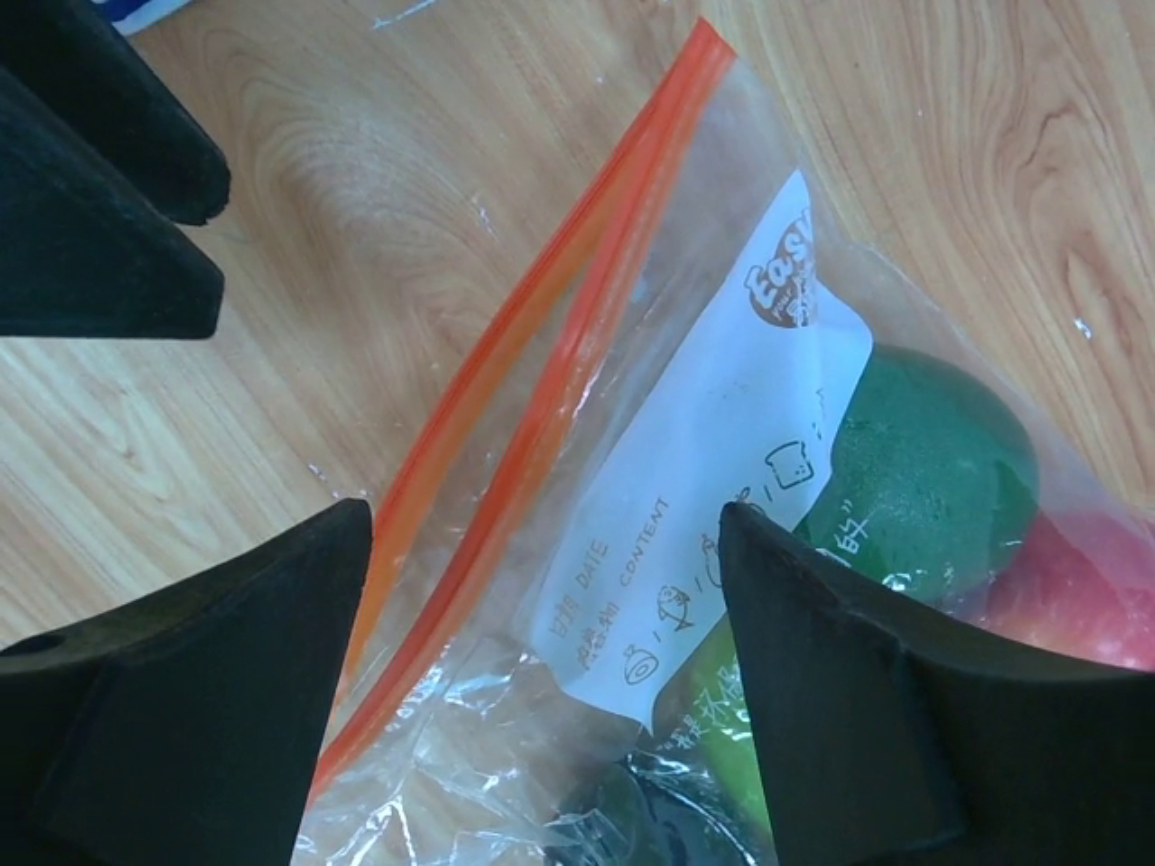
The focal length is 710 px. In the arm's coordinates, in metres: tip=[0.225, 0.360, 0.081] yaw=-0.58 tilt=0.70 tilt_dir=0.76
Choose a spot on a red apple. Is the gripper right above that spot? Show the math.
Red apple: pixel (1065, 603)
Where the gripper would land: (508, 454)
Gap right in the picture ~ 0.141 m
Gap up in the picture ~ -0.032 m
Picture right, in the arm's axes = (cos(yaw), sin(yaw)) = (cos(-0.58), sin(-0.58)) = (0.836, -0.548)
Picture up, in the arm's axes = (-sin(yaw), cos(yaw)) = (0.548, 0.836)
Move = gap right * picture right + gap up * picture up = 0.141 * (0.836, -0.548) + (-0.032) * (0.548, 0.836) = (0.100, -0.104) m
Goal = tip + move = (0.225, 0.360) + (0.100, -0.104) = (0.325, 0.256) m
Length of the move = sqrt(0.100**2 + (-0.104)**2) = 0.144 m
Lined up (within 0.02 m)? 0.144 >= 0.02, so no
